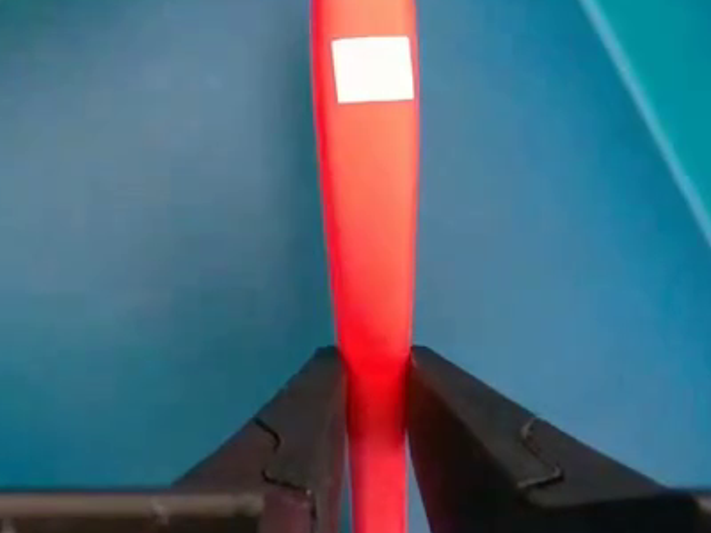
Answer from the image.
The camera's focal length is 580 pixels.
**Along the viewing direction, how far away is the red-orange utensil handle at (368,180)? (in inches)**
3.5 inches.

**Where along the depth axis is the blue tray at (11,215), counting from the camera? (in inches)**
4.3 inches.

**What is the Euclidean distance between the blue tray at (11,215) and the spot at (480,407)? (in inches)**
3.8 inches.

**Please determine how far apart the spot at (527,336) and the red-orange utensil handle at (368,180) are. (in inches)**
2.8 inches.

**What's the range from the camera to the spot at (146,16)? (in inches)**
4.6 inches.

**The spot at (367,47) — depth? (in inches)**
3.3 inches.

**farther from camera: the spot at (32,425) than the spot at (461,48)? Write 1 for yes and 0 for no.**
0

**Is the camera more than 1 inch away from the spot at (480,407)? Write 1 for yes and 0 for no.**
1

